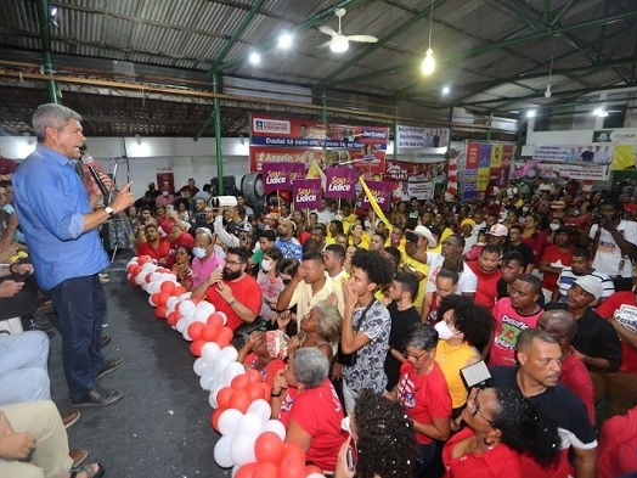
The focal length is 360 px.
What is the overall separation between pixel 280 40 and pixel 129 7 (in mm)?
2884

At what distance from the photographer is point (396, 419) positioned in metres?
1.65

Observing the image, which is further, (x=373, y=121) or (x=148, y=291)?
(x=373, y=121)

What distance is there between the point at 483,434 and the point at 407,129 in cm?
1365

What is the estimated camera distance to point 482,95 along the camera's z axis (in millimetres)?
16612

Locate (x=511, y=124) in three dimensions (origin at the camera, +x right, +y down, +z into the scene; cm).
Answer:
(1104, -657, 2100)

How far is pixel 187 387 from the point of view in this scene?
3.29m

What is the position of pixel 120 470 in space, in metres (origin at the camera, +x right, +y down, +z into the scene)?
(-1.33, 1.55, 2.36)

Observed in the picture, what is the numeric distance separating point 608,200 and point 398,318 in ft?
14.0

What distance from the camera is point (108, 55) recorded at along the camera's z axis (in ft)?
24.8

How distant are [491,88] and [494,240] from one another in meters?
12.8

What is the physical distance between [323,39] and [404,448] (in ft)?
31.1

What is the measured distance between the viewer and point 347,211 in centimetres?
838

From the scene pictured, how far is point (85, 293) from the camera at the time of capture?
95.8 inches

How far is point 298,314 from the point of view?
3.24 meters

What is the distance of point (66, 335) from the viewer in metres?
2.42

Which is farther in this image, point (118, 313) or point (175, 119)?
point (175, 119)

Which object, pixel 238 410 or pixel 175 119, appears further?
pixel 175 119

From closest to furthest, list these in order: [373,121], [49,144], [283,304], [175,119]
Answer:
[49,144] → [283,304] → [175,119] → [373,121]

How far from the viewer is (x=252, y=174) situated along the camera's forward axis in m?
9.79

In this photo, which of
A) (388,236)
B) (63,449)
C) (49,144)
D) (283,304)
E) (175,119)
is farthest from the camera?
(175,119)

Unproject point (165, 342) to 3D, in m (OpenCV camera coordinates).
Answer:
(-1.77, 1.20, 4.08)

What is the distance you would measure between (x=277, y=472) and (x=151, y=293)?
359 cm
